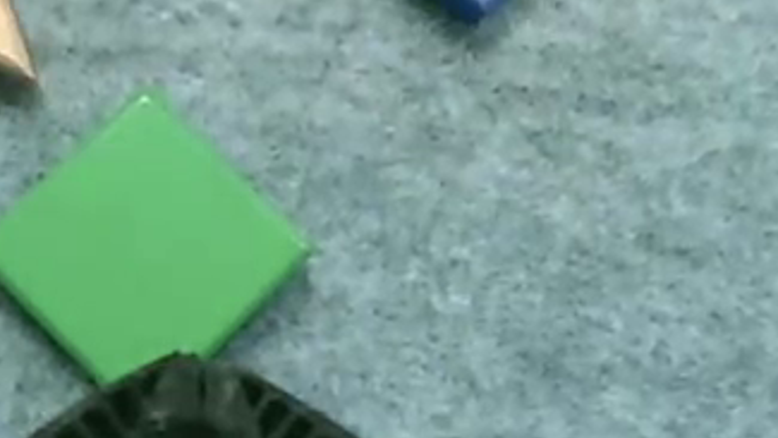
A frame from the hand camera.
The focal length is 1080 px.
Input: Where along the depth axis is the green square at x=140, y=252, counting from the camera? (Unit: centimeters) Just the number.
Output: 15.6
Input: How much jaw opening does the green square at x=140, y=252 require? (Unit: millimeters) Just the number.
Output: 35
